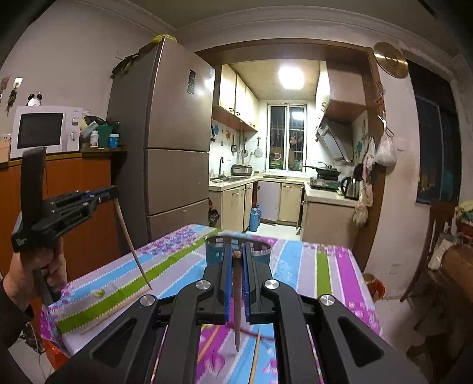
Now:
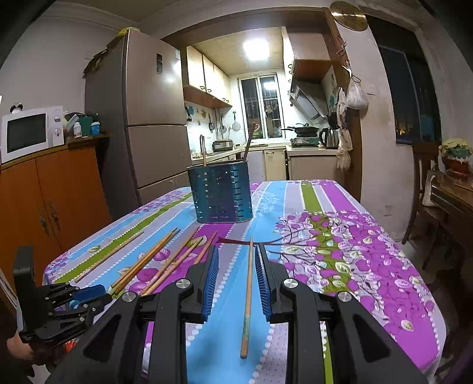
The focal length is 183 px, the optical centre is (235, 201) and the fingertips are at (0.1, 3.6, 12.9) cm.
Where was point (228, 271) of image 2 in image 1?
[235, 363]
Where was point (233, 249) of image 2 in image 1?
[240, 339]
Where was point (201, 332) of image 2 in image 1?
out of view
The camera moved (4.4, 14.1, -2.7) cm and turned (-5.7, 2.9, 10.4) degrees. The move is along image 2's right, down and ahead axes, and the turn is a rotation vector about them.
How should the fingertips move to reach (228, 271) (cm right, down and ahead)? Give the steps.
Same point in image 1: (235, 363)
Lens distortion: too large to triangulate
Estimated depth: about 26.1 cm
Right of the camera: about -1.1 cm
Down from the camera: about 10.6 cm
From the fingertips = (right, down, depth) - fingertips = (-1.1, 10.6, 26.1) - (0.1, 3.6, 12.9) = (-1.2, 7.0, 13.2) cm
Would the fingertips close on that exact spot? no
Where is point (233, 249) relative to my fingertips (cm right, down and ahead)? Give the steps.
Same point in image 1: (240, 339)
Lens distortion: too large to triangulate
Estimated depth: about 32.0 cm
Right of the camera: about -0.4 cm
Down from the camera: about 8.6 cm
From the fingertips = (right, down, depth) - fingertips = (-0.4, 8.6, 32.0) - (0.1, 3.6, 12.9) = (-0.5, 5.0, 19.1) cm
Would the fingertips close on that exact spot? no
